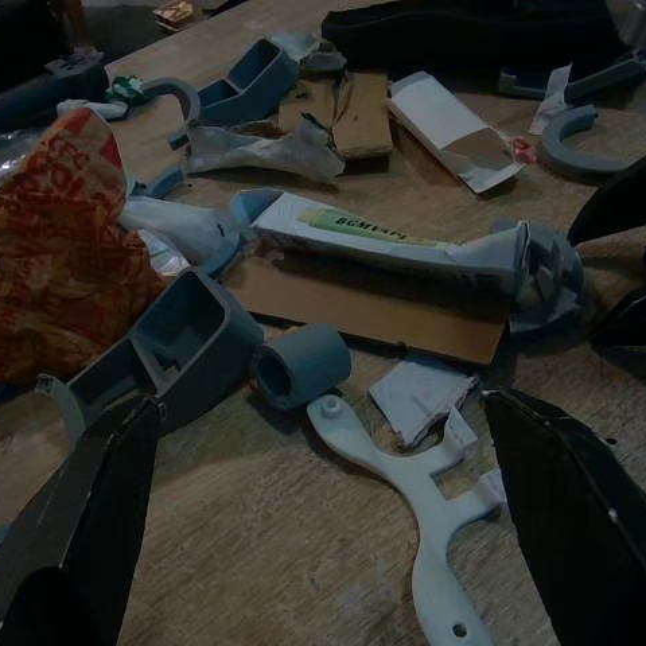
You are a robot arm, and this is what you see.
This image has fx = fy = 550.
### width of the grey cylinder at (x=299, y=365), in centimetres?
That'd be about 2.9 centimetres.

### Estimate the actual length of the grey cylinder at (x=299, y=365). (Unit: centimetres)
My estimate is 4.1 centimetres.

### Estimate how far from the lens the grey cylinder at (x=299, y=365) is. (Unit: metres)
0.211 metres or so.

